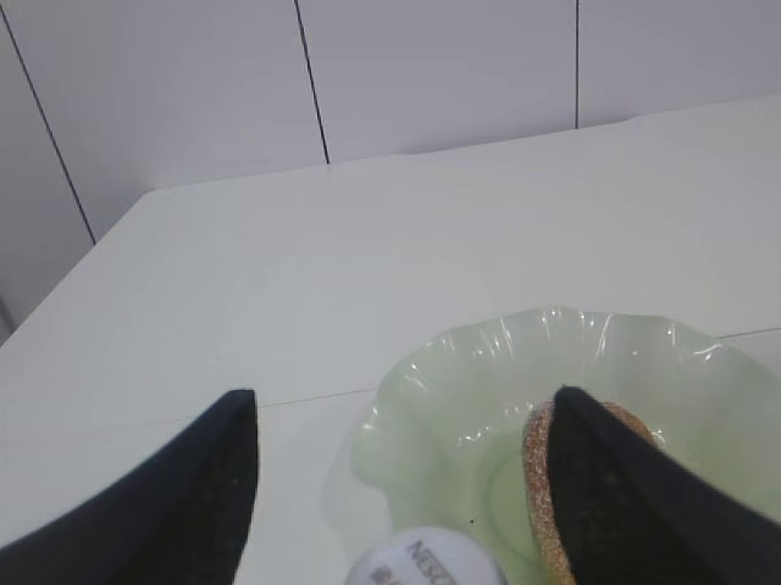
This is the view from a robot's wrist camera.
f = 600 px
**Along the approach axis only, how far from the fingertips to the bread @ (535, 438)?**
Approximately 135 millimetres.

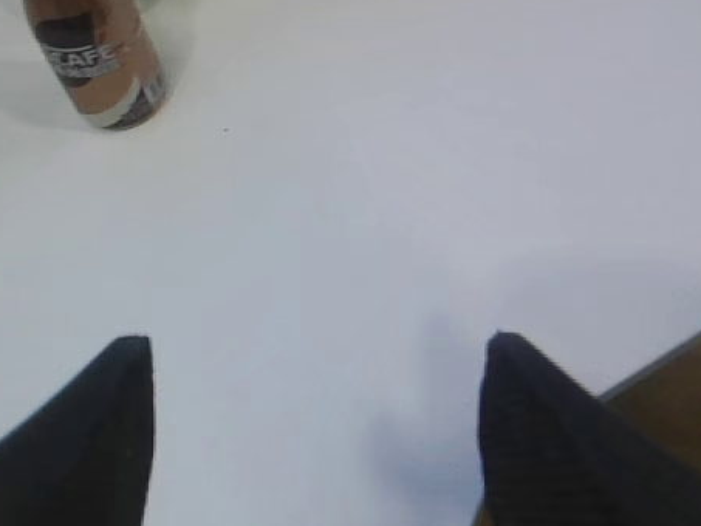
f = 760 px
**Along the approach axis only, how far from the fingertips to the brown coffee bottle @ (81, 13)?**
Approximately 298 millimetres.

